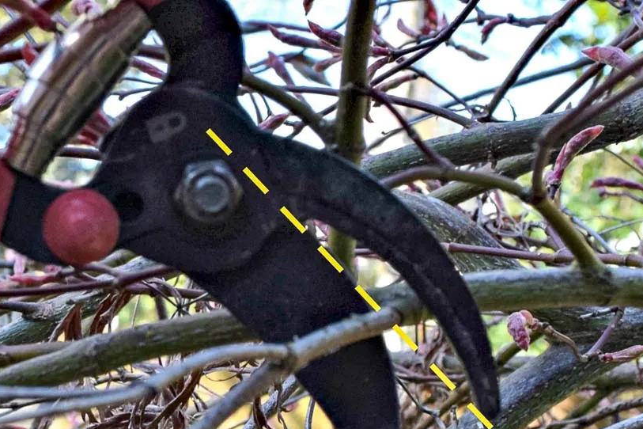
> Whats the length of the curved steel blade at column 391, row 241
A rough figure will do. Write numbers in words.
seven centimetres
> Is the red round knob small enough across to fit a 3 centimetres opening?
yep
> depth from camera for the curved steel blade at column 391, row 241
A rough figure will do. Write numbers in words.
twenty-seven centimetres
